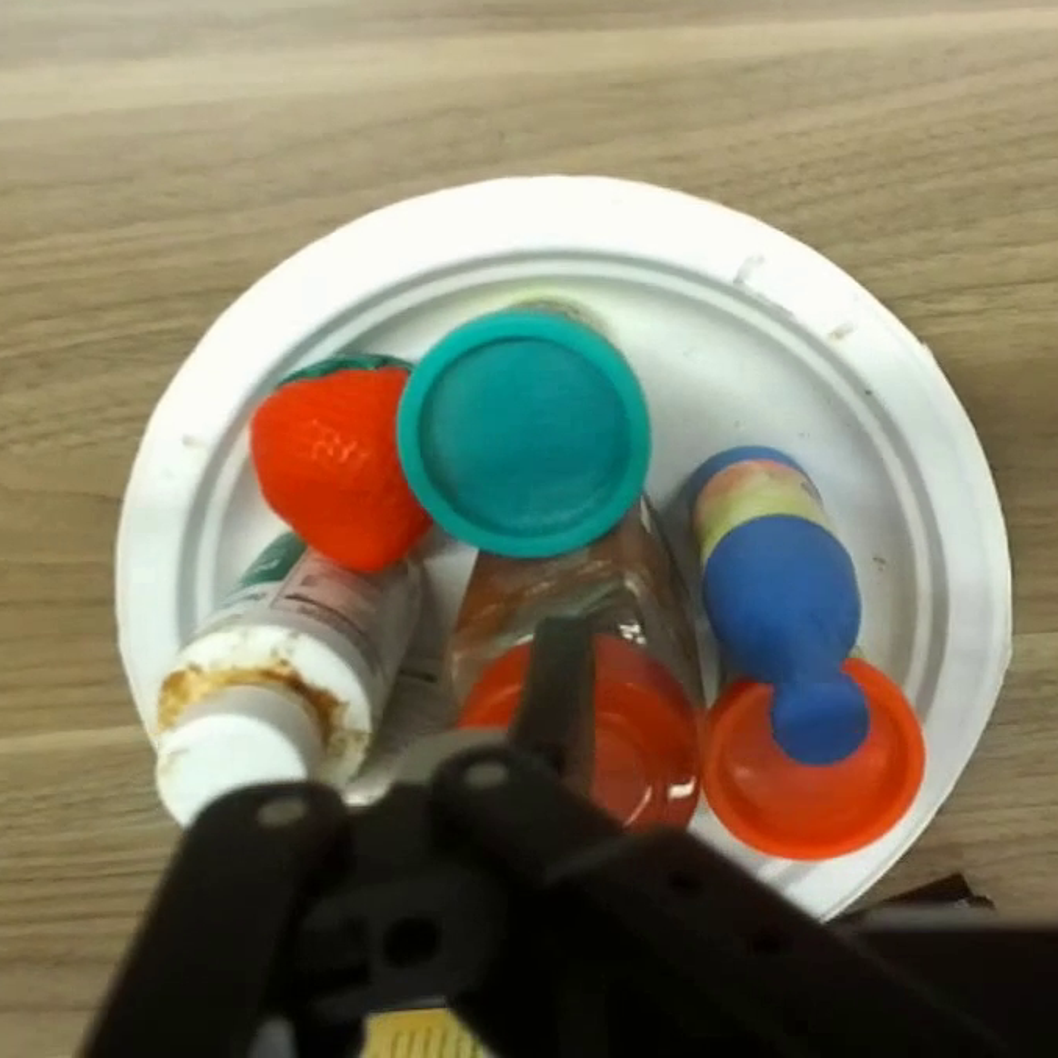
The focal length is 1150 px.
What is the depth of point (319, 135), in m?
0.261
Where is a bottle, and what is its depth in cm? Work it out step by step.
Pixel: (277, 688)
Endpoints: (179, 650), (375, 723)
Size in pixels = √((375 − 179)² + (723 − 650)²) = 209 px
True size ≈ 3.9 cm
Distance = focal length × true size / size in pixels = 1150 × 3.9 / 209 = 21.5 cm
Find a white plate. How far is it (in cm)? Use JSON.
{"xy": [777, 360], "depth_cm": 27.8}
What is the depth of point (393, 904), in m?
0.111
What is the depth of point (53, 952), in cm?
32.7
